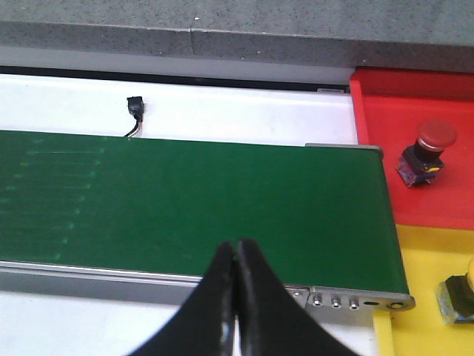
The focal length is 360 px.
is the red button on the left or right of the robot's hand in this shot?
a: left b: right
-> b: right
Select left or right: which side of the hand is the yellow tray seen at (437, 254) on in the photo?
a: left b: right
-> b: right
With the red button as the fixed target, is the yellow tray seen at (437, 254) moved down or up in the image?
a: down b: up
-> b: up
